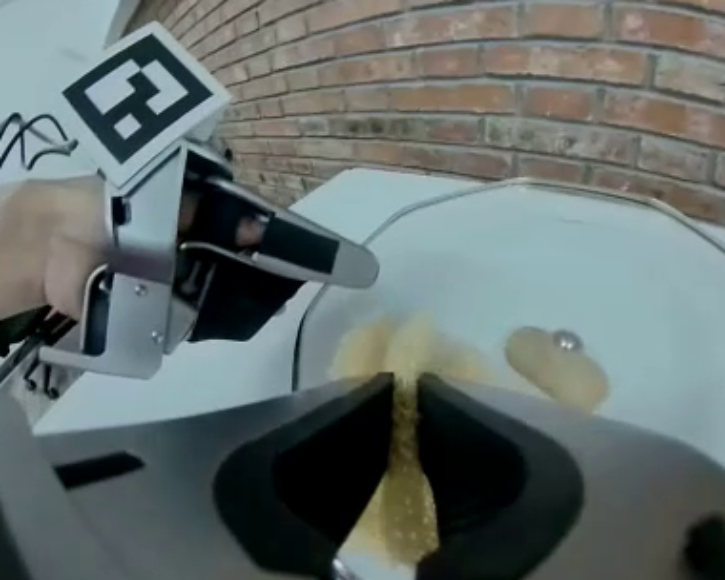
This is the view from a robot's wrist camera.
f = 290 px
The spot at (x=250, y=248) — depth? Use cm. 13.7
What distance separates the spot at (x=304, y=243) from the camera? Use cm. 14.5
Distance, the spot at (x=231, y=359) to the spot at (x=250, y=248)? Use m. 0.168
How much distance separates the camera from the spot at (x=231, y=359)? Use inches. 10.5
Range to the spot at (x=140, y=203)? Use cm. 9.2
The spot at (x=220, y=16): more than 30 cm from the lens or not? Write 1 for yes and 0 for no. 1
